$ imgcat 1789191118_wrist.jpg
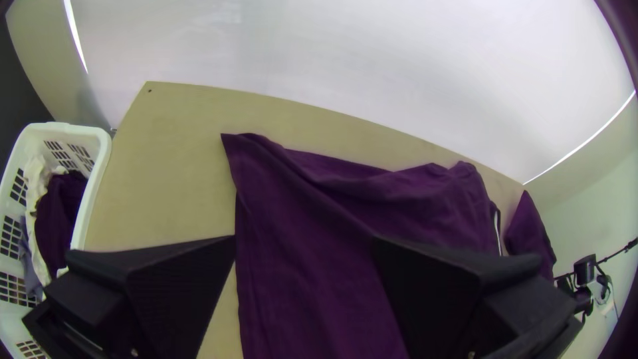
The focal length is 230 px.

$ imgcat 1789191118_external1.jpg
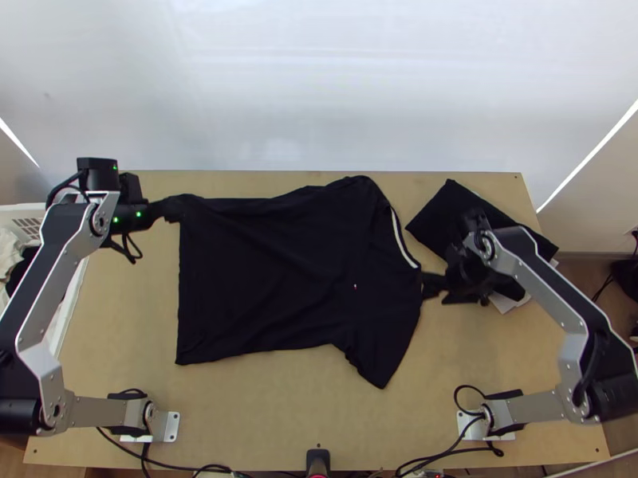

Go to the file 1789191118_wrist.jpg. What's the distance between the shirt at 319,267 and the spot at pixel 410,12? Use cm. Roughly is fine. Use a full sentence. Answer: The estimated distance from the spot at pixel 410,12 to the shirt at 319,267 is 45 centimeters.
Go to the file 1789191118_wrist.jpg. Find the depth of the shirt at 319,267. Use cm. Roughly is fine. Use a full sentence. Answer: From the lens, the shirt at 319,267 is about 28 centimeters away.
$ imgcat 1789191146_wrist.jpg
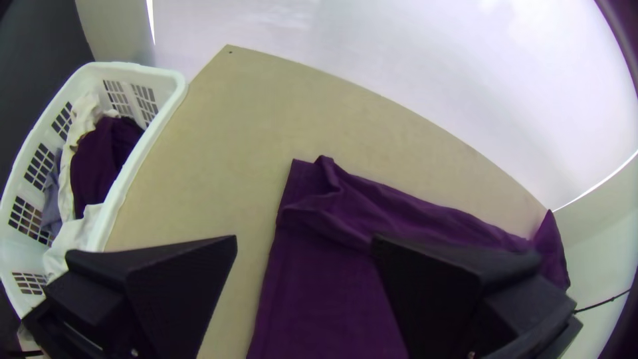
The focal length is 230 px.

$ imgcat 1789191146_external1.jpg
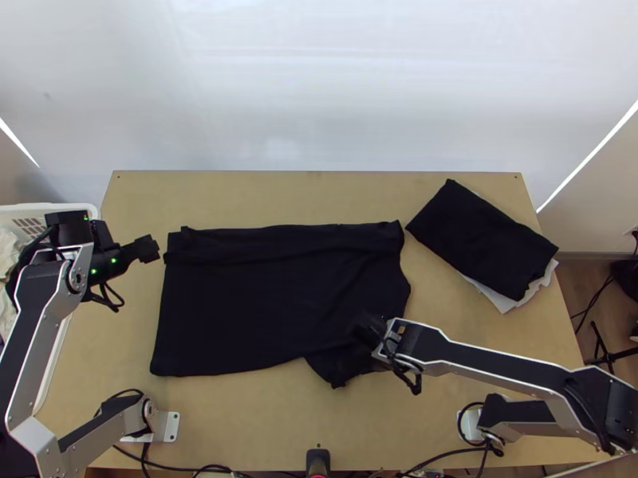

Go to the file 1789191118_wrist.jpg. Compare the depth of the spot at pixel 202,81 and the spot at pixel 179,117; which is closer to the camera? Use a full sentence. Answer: Looking at the spot at pixel 202,81 and the spot at pixel 179,117, the camera sits closer to the spot at pixel 179,117.
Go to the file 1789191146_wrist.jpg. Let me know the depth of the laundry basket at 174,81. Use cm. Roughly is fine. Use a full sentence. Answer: The camera is separated from the laundry basket at 174,81 by 33 centimeters.
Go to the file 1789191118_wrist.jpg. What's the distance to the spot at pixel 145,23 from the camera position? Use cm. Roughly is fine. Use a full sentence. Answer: The estimated depth of the spot at pixel 145,23 from the camera is 32 centimeters.
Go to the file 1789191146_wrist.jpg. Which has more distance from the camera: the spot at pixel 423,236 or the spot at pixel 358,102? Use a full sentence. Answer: Of the spot at pixel 358,102 and the spot at pixel 423,236, the one with the larger depth is the spot at pixel 358,102.
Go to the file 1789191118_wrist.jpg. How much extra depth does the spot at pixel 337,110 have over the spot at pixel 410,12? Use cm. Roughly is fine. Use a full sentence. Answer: The range offset of the spot at pixel 337,110 beyond the spot at pixel 410,12 is 26 centimeters.
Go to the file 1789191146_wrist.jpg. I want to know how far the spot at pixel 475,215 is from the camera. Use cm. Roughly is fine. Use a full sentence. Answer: Along the camera's viewing axis, the spot at pixel 475,215 is 36 centimeters out.
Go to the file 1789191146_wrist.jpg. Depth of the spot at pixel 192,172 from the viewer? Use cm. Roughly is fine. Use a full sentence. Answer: The z-distance from the camera to the spot at pixel 192,172 is 28 centimeters.
